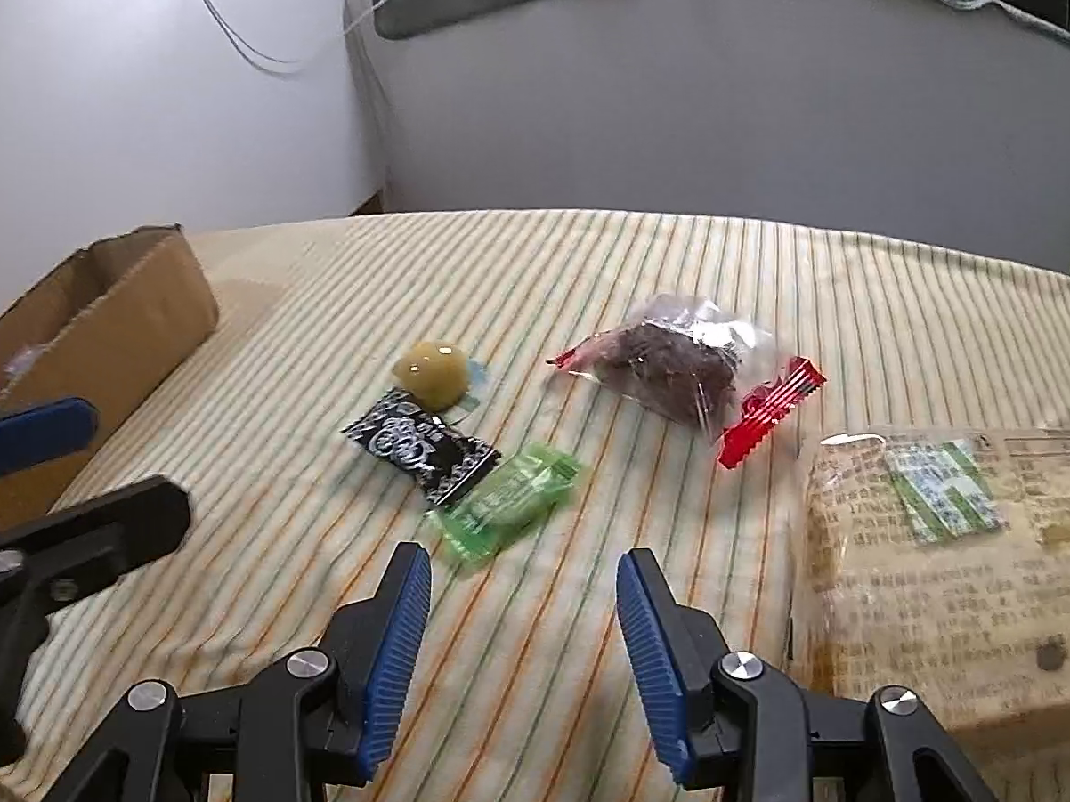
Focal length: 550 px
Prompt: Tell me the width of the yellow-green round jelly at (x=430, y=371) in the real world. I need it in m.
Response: 0.027 metres

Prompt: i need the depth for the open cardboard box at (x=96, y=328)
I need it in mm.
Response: 200 millimetres

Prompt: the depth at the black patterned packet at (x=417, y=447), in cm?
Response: 17.6 centimetres

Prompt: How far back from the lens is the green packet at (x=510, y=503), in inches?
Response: 6.5 inches

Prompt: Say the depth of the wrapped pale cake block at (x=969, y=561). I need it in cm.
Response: 9.1 centimetres

